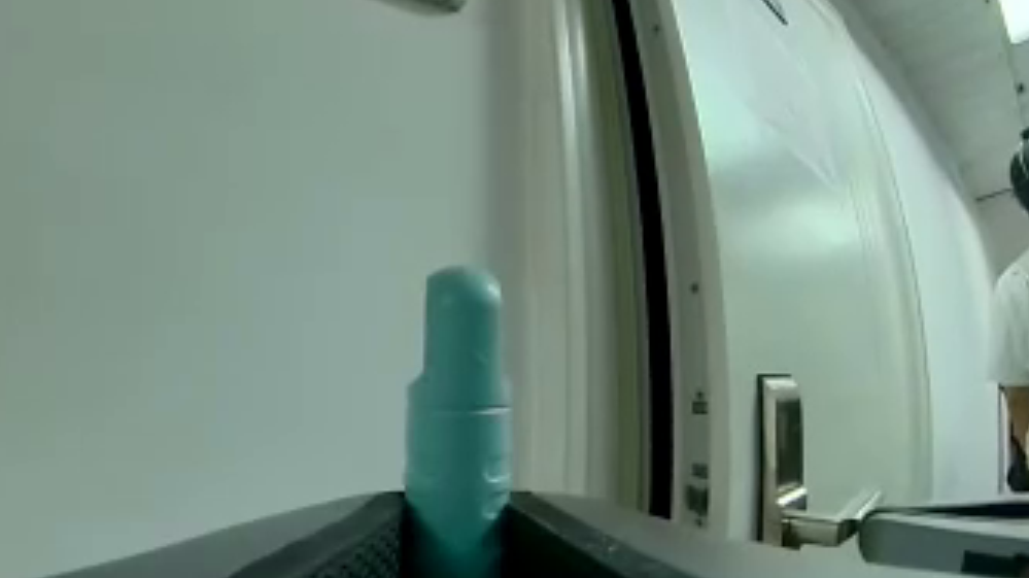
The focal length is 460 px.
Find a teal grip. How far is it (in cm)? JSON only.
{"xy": [461, 403], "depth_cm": 10.0}
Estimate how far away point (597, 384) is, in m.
0.336
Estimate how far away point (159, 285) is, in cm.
24.2
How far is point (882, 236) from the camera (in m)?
0.773
